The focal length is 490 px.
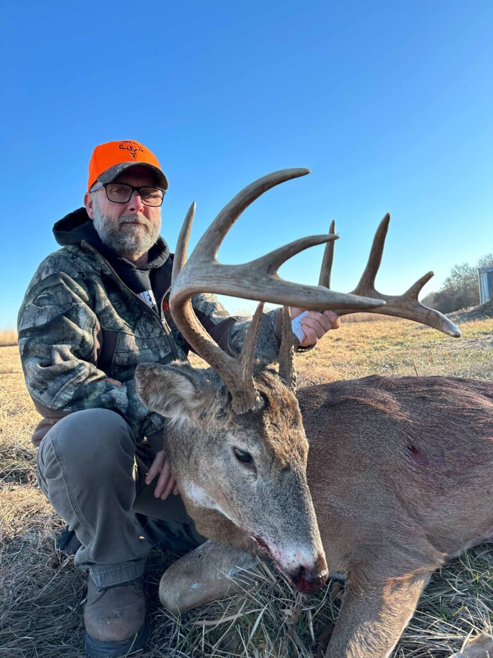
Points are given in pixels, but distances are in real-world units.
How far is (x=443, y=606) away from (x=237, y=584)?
1.14 meters

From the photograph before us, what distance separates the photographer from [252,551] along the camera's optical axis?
2975mm

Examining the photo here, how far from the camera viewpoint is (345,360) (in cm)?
1125

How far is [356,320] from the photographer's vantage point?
3094cm

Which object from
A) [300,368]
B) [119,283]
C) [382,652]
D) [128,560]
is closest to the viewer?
[382,652]

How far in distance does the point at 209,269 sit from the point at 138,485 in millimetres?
1812

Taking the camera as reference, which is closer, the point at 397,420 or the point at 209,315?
the point at 397,420

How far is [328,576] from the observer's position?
2.93 meters

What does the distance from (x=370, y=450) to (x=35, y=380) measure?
2187 millimetres

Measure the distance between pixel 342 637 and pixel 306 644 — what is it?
225 mm

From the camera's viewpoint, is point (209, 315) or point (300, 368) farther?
point (300, 368)

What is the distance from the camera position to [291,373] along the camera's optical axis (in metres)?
2.98

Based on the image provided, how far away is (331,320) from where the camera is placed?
11.3 ft

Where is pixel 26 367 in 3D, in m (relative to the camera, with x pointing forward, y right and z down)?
(3.05, -1.38, 0.24)

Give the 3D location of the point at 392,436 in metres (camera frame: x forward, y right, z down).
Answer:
(3.29, 0.99, 0.73)

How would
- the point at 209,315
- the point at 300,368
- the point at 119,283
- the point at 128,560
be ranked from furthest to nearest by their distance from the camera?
the point at 300,368, the point at 209,315, the point at 119,283, the point at 128,560

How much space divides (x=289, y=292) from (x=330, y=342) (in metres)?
15.5

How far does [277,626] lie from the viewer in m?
2.59

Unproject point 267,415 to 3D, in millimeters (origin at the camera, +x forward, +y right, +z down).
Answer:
(2572, 111, 458)

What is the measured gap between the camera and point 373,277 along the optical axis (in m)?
3.57

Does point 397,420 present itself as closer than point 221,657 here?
No

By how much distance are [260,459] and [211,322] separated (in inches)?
77.8

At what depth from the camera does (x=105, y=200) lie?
4.03 metres
